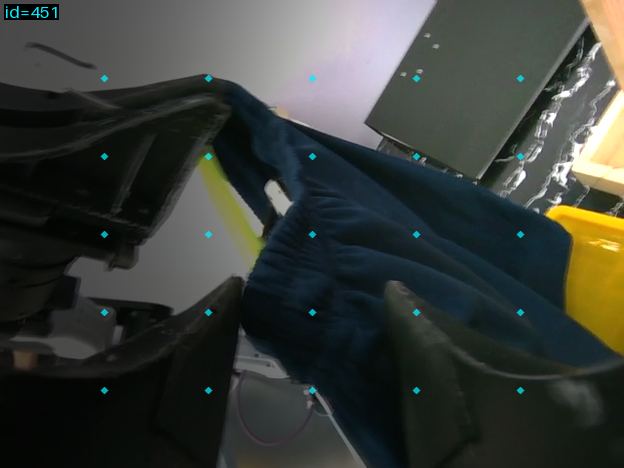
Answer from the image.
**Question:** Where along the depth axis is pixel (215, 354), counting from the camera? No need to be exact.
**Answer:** I'd estimate 89 millimeters.

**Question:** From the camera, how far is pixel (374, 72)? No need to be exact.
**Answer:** Roughly 843 millimeters from the viewpoint.

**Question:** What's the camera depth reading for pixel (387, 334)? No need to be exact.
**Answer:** About 111 millimeters from the camera.

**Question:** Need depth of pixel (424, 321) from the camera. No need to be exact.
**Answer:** Somewhere near 95 millimeters.

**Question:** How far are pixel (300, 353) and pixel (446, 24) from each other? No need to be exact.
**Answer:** Approximately 774 millimeters.

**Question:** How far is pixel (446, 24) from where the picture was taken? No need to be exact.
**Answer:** About 712 millimeters.

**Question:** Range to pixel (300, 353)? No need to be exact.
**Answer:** Around 127 millimeters.

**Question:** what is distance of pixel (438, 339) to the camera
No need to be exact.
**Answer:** Approximately 87 millimeters.

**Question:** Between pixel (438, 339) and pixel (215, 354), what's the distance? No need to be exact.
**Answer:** 52 millimeters

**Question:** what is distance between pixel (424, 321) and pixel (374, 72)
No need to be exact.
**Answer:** approx 849 millimeters

